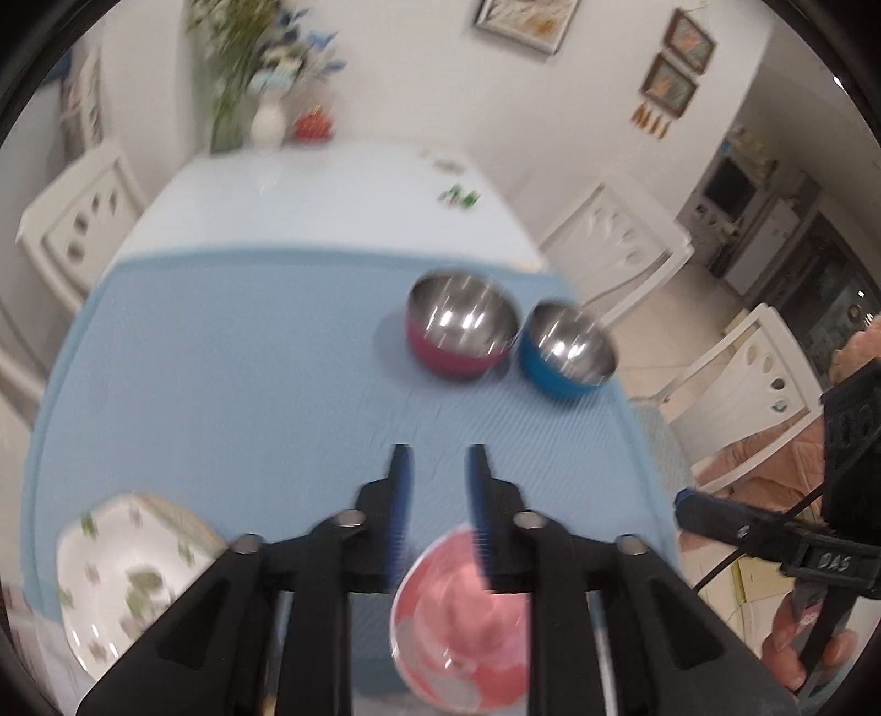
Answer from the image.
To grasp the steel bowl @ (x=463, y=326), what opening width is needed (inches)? About 4.5 in
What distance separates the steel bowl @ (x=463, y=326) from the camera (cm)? About 37.4 cm
